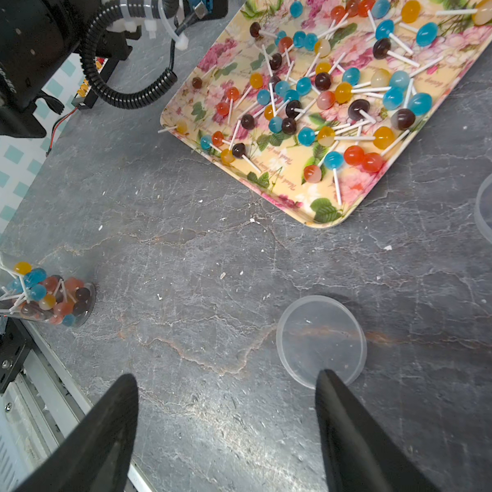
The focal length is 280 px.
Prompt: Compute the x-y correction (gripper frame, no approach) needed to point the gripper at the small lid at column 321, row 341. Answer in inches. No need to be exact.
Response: 3 in to the right and 2 in down

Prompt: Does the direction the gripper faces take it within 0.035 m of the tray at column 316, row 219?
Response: No

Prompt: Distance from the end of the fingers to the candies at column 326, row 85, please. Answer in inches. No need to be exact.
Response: 10 in

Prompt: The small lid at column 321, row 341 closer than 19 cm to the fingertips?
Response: Yes

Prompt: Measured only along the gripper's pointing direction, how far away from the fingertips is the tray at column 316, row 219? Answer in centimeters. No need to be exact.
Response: 14 cm

